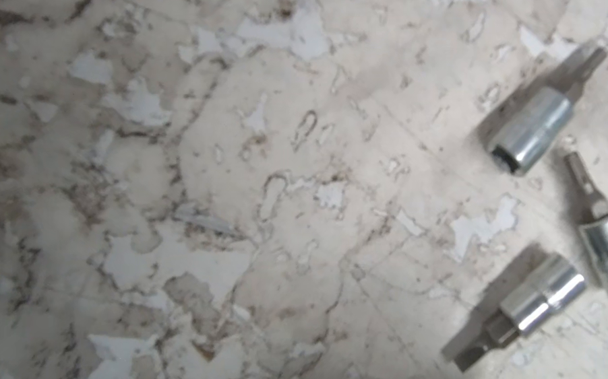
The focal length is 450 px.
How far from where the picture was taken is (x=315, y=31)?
10.3 cm

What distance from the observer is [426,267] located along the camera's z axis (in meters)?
0.103

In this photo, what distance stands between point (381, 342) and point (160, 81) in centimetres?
7.4

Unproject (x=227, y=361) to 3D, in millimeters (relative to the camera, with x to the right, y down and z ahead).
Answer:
(-16, 36, 105)

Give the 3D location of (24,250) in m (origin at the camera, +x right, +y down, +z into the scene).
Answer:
(-0.058, 0.012, 0.107)

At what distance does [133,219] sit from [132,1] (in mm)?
44

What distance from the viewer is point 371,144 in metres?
0.102

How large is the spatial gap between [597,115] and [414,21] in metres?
0.049

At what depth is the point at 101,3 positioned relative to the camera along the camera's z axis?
0.344 ft

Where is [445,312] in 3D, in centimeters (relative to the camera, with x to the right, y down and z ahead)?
(3.4, 2.7, 10.3)

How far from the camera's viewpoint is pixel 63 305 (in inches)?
4.20

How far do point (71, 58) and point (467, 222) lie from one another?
9.3cm

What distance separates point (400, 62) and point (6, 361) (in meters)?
0.105

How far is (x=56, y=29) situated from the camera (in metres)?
0.105

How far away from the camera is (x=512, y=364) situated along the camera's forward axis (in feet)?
0.335

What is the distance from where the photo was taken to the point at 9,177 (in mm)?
107

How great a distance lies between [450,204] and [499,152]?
0.62 inches

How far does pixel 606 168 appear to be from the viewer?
10.0 cm
